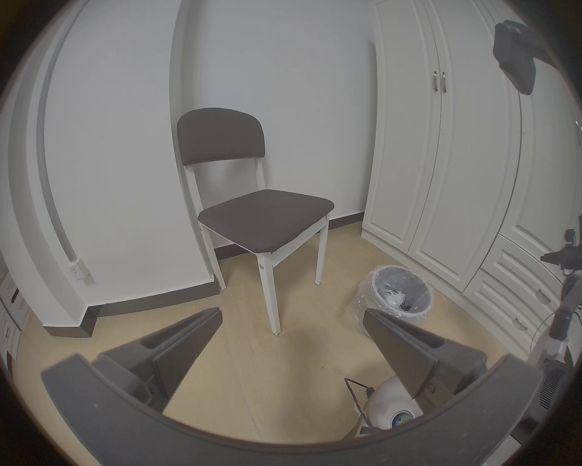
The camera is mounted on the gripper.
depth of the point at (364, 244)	108.5 cm.
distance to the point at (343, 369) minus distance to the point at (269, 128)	-31.9 cm.
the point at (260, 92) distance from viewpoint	62.8 cm.
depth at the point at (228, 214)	47.4 cm.
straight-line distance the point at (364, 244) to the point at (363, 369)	83.2 cm.
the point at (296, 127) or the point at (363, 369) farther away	The point at (296, 127).
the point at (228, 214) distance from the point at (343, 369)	65.7 cm.
